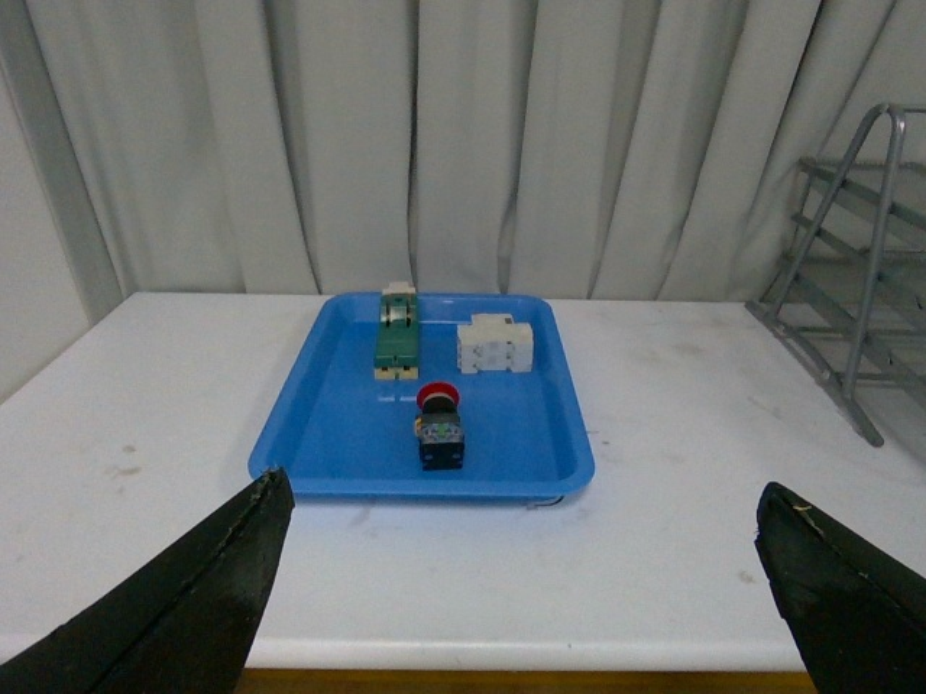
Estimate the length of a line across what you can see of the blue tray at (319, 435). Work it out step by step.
Real size ≈ 26.2 cm
Edges: (281, 392), (576, 400)
Size in pixels = √((576 - 281)² + (400 - 392)²) = 295 px
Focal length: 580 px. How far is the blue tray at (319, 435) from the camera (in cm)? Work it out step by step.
Depth = focal length · real size / size in pixels = 580 · 26.2 / 295 = 51.5 cm
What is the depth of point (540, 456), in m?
0.49
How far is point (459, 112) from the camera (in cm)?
60.3
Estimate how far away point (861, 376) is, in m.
0.58
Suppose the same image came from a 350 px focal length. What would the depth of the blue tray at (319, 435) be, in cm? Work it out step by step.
Depth = focal length · real size / size in pixels = 350 · 26.2 / 295 = 31.1 cm
